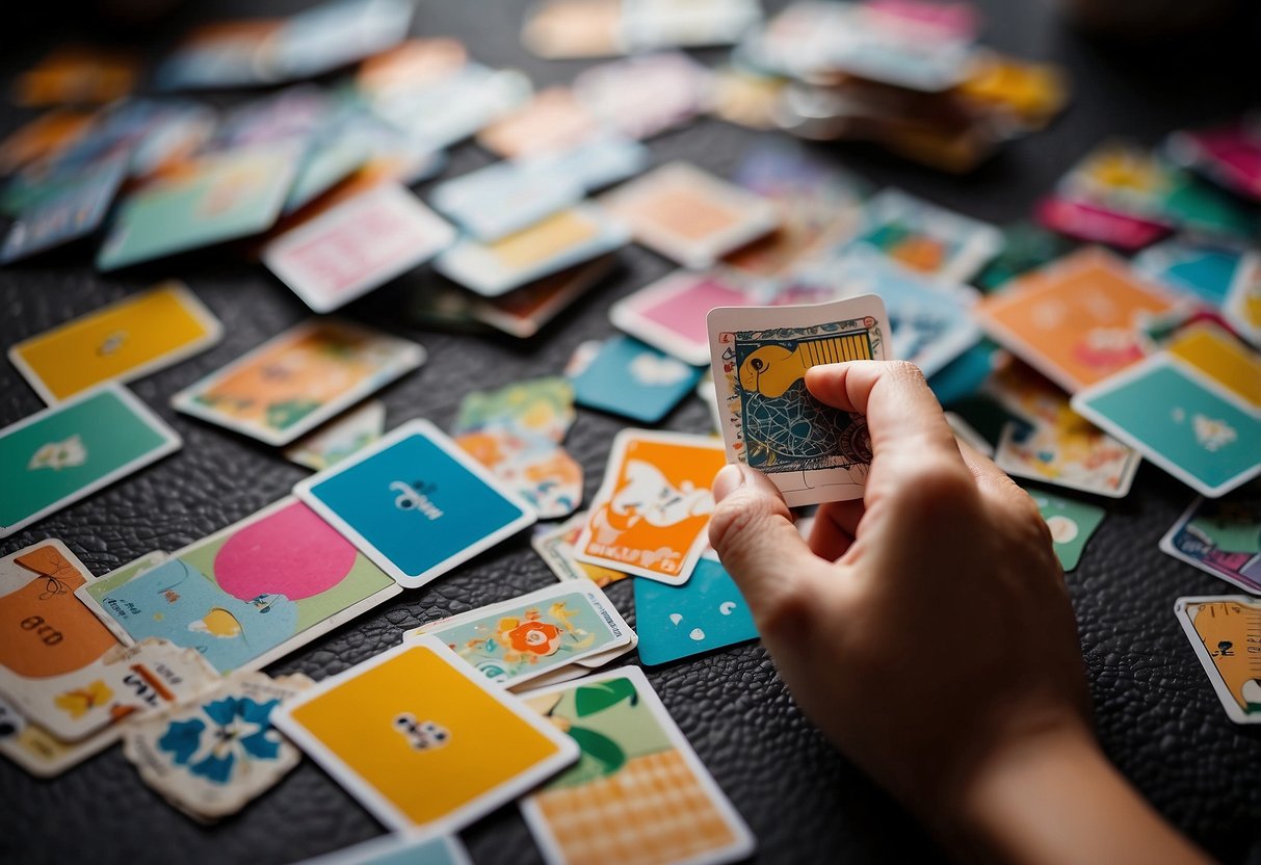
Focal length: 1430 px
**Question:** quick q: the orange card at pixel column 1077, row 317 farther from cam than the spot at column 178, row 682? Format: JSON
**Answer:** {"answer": true}

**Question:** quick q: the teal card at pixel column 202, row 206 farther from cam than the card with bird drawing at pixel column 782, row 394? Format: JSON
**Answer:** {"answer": true}

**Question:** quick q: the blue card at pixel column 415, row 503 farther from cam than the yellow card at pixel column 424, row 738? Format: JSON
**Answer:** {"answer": true}

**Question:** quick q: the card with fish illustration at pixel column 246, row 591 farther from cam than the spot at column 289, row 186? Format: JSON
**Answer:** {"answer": false}

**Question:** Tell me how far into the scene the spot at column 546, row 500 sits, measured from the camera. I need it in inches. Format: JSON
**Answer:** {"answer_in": 17.8}

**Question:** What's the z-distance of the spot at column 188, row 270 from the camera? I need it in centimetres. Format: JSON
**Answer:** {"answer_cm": 54.3}

